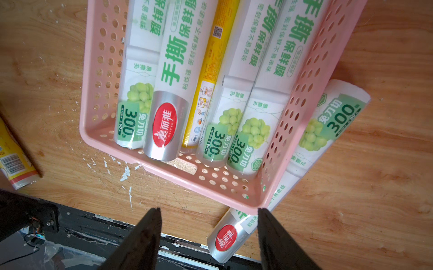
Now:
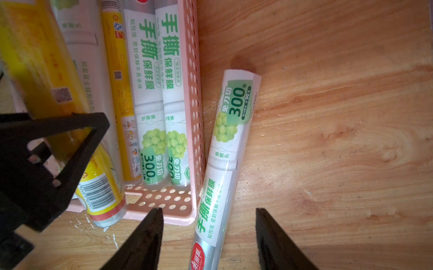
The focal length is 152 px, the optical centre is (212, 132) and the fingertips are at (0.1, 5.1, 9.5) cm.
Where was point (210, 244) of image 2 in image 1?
[244, 230]
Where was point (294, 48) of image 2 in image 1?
[401, 85]
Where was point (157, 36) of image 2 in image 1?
[285, 10]
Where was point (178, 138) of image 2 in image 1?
[262, 128]
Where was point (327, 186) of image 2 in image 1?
[359, 214]
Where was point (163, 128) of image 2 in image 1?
[243, 110]
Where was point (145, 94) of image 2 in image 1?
[245, 69]
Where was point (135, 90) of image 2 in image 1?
[236, 60]
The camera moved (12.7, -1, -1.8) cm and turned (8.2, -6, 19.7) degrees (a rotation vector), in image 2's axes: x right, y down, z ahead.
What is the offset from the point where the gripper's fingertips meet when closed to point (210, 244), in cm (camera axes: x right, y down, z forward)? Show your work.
Match in image 1: (244, 230)
Lens distortion: small
With the camera's turn undone = (244, 230) rotated by (-8.2, 6, -19.7) degrees = (306, 246)
Parallax in x = 306 - 210 = 96 px
Pixels from centre = 306 - 212 = 94 px
Depth = (focal length · move right - pixels from centre · move ahead) / parallax = (152 · 12.7 - 94 · (-1.8)) / 96 = (1930.4 - (-169.2)) / 96 = 2099.6 / 96 = 21.9 cm
Right of the camera ≈ -0.3 cm
Down from the camera ≈ 15.2 cm
From the fingertips = (right, down, depth) - fingertips = (-0.3, 15.2, 21.9) - (0.1, 5.1, 9.5) = (-0.4, 10.1, 12.4) cm
Would the fingertips close on that exact spot? no
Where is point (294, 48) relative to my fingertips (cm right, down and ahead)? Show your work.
Match in image 1: (401, 85)
Lens distortion: small
With the camera's turn undone = (401, 85) rotated by (-8.2, 6, -19.7) degrees = (405, 36)
Parallax in x = 405 - 294 = 111 px
Pixels from centre = 405 - 212 = 193 px
Depth = (focal length · move right - pixels from centre · move ahead) / parallax = (152 · 12.7 - 193 · (-1.8)) / 111 = (1930.4 - (-347.4)) / 111 = 2277.8 / 111 = 20.5 cm
Right of the camera ≈ 11.2 cm
Down from the camera ≈ -10.5 cm
From the fingertips = (right, down, depth) - fingertips = (11.2, -10.5, 20.5) - (0.1, 5.1, 9.5) = (11.1, -15.6, 11.0) cm
Would the fingertips close on that exact spot? no
